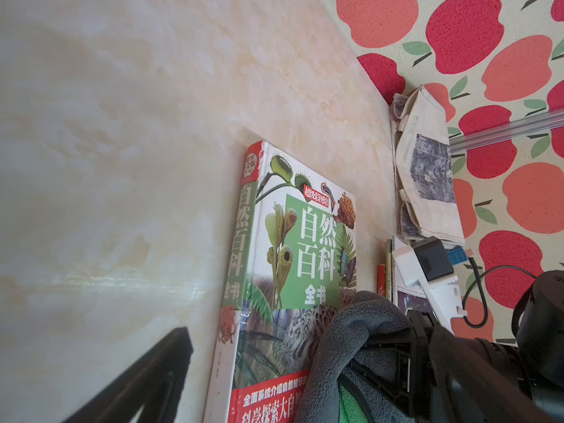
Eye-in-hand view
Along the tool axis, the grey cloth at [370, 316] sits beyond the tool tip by 104 millimeters.
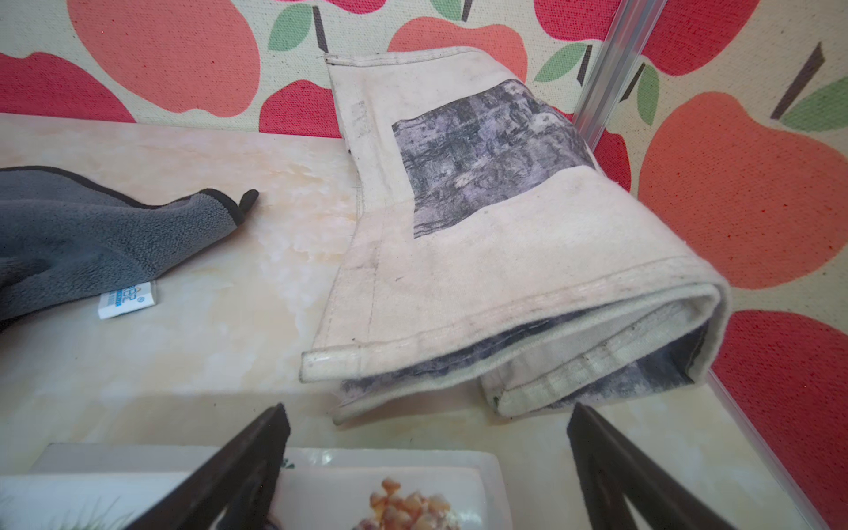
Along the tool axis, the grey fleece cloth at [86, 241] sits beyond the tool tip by 115 millimeters.
